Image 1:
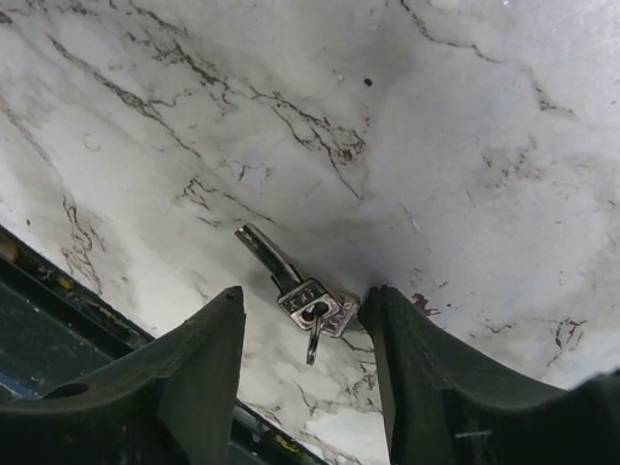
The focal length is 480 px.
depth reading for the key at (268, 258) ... 6.0 inches
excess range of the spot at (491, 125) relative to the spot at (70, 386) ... 1.5 inches
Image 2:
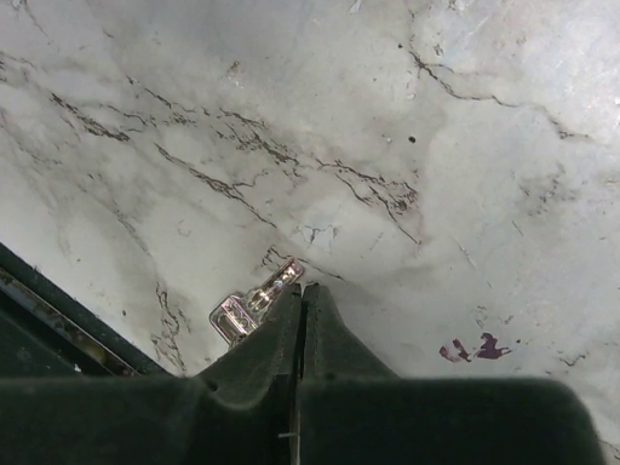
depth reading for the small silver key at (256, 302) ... 6.6 inches
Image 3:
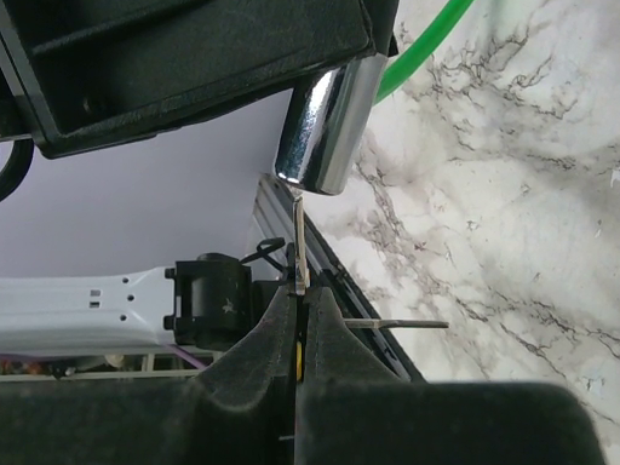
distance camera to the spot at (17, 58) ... 4.5 inches
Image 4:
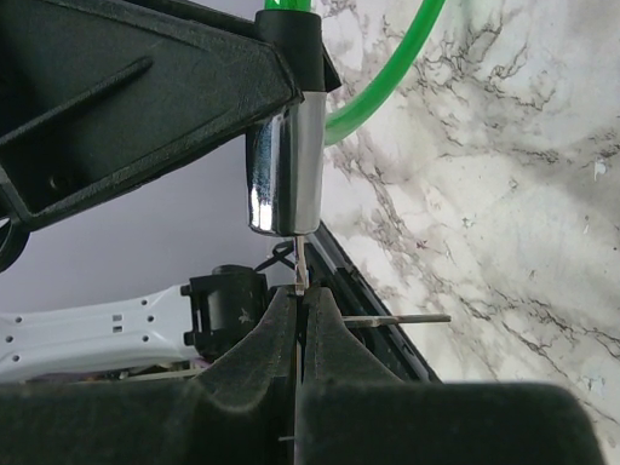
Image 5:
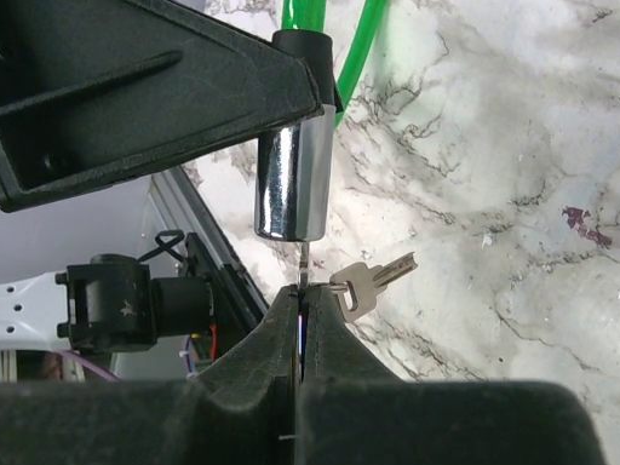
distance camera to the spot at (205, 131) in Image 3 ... 27.0 inches
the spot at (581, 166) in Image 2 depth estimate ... 5.1 inches
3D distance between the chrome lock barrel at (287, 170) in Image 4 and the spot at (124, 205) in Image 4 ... 25.0 inches
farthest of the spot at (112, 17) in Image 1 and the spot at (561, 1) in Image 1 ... the spot at (112, 17) in Image 1
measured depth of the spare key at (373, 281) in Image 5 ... 6.3 inches
